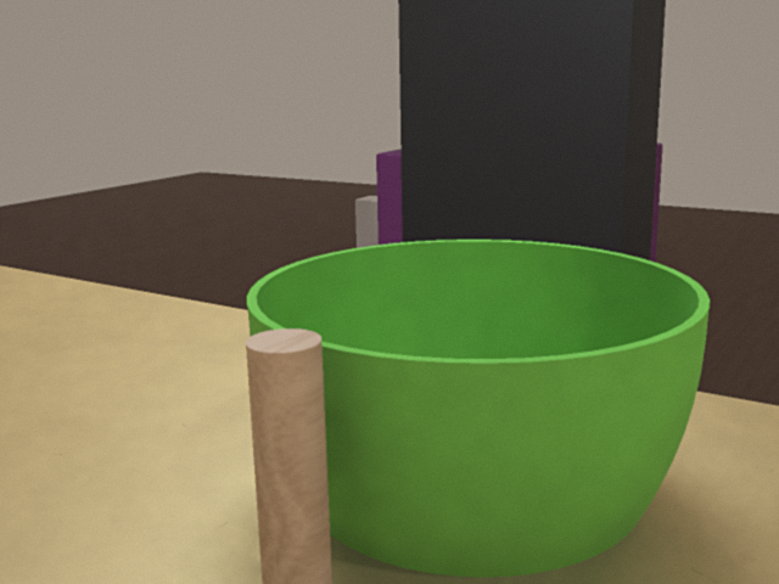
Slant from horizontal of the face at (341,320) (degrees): 83 degrees
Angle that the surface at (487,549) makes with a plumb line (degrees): 20 degrees
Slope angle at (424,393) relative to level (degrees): 89 degrees
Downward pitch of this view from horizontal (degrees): 15 degrees
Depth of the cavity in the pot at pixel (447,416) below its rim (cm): 6.9 cm
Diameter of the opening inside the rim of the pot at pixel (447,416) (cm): 14.2 cm
